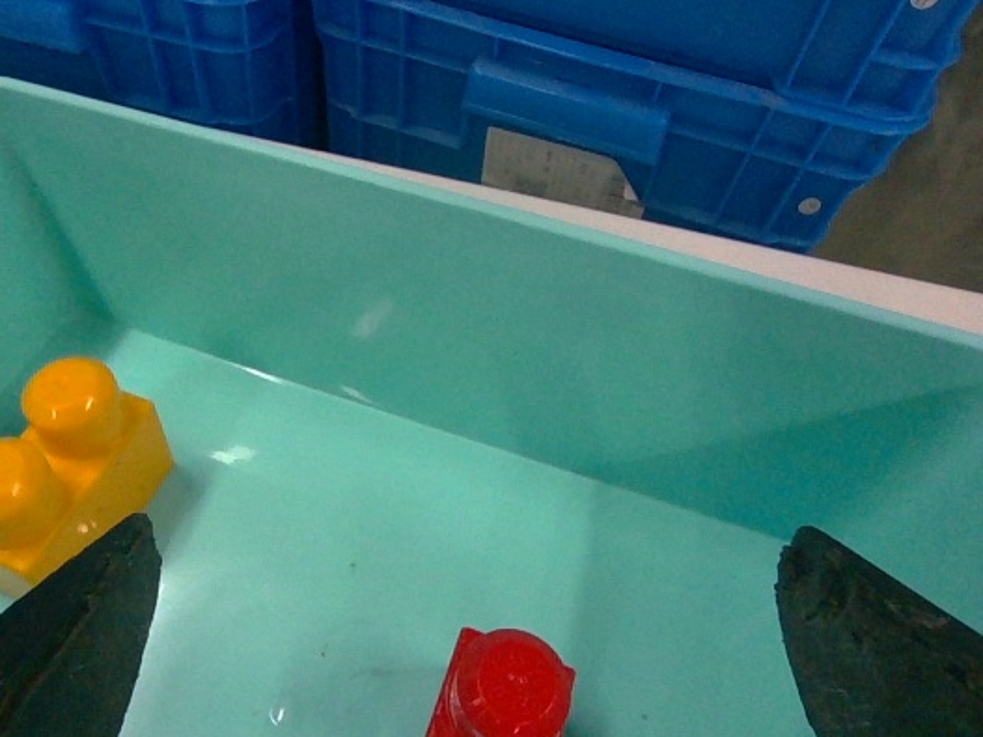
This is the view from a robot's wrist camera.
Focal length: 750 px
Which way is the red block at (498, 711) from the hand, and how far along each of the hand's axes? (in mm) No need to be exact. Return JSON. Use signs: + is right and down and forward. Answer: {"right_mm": 12, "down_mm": 77, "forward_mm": 30}
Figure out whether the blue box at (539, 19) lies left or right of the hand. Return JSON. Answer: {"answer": "right"}
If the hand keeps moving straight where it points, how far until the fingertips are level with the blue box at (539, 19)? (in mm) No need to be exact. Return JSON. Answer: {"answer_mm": 333}
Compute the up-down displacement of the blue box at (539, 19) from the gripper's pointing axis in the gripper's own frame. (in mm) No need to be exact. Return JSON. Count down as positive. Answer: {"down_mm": -39}
